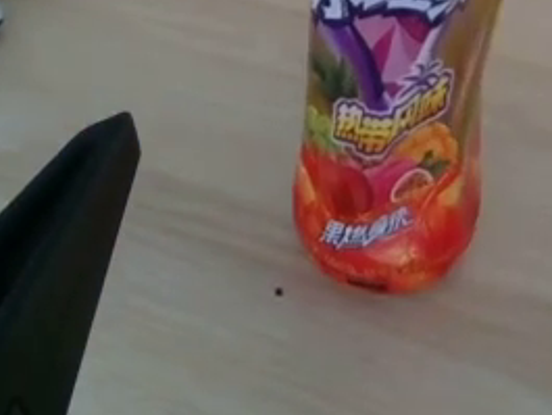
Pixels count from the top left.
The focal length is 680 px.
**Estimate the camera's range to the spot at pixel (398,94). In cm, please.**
I'd say 16.6 cm.

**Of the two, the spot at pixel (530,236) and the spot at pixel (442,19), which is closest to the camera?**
Should be the spot at pixel (442,19).

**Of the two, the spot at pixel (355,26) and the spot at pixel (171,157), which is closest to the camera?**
The spot at pixel (355,26) is nearer.

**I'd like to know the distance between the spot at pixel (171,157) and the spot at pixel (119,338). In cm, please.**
It comes to 8.6 cm.

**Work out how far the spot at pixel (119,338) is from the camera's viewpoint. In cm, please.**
The spot at pixel (119,338) sits about 22.4 cm away.

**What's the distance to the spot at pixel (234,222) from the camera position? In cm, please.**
Its depth is about 25.7 cm.

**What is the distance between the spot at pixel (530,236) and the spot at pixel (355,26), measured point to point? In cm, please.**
About 12.9 cm apart.

